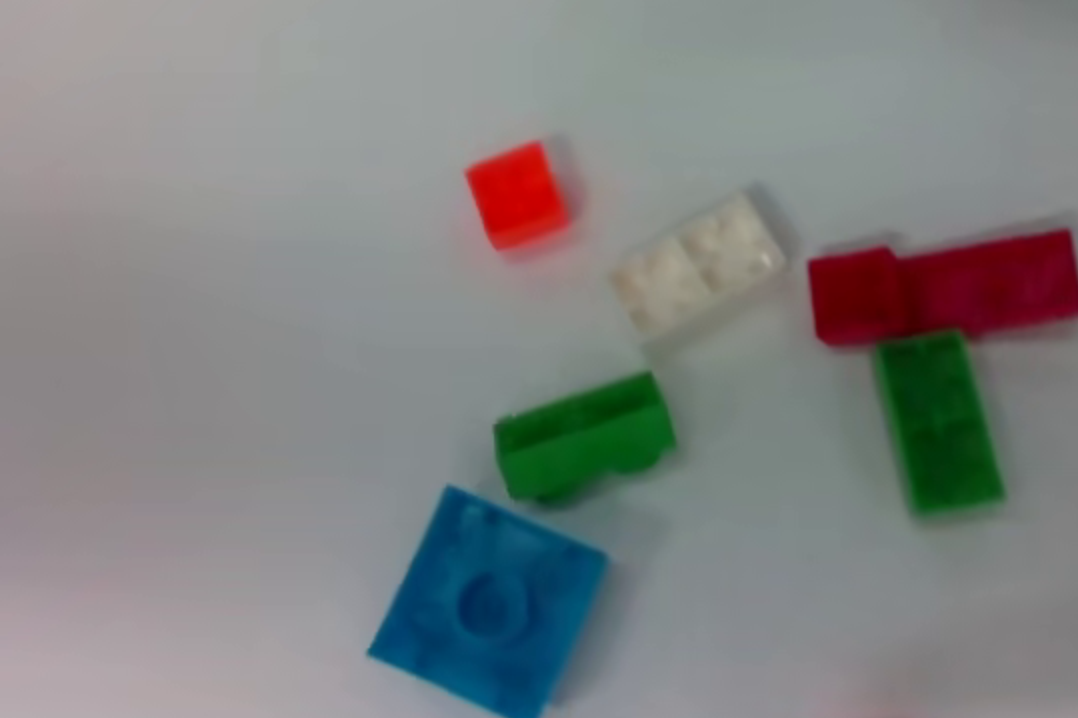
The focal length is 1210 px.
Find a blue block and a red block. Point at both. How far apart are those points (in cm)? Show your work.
Blue block: at (487, 615), depth ≈ 21.6 cm
Red block: at (513, 185), depth ≈ 23.8 cm
Offset in the image plane ≈ 7.8 cm
Depth offset = 23.8 − 21.6 = 2.2 cm
Distance = √(offset in the image plane² + depth offset²) = √(7.8² + 2.2²) = 8.1 cm
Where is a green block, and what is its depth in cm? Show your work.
Pixel: (931, 399)
Edges: (915, 336), (960, 508)
Size in the image = √((960 − 915)² + (508 − 336)²) = 178 px
Real size ≈ 3.2 cm
Depth = focal length × real size / size in the image = 1210 × 3.2 / 178 = 21.8 cm
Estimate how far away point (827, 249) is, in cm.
24.4
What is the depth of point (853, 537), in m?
0.229
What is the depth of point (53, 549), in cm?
23.1
